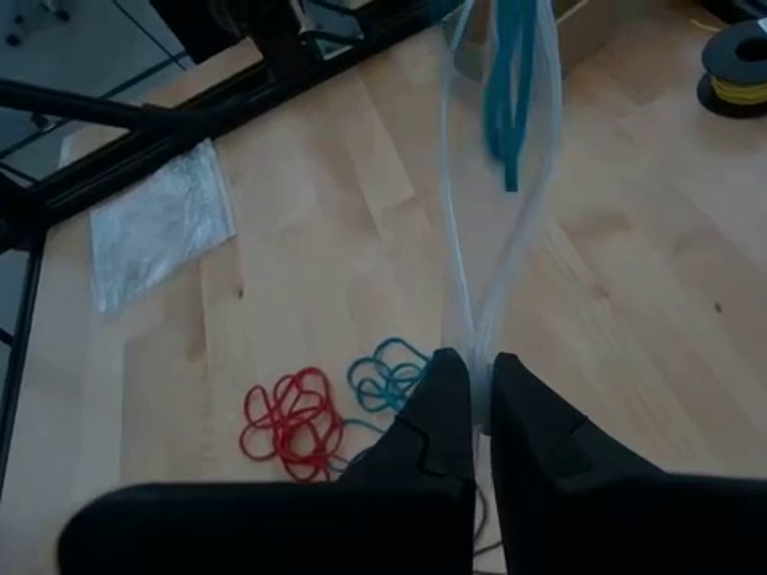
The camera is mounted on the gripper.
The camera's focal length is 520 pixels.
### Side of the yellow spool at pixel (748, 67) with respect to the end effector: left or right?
Right.

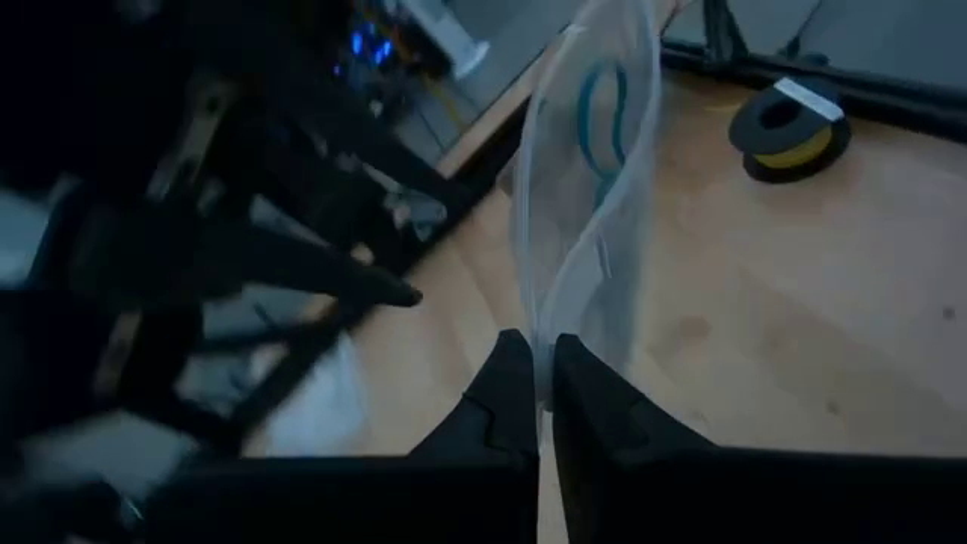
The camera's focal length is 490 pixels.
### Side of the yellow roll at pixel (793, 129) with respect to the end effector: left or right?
Right.

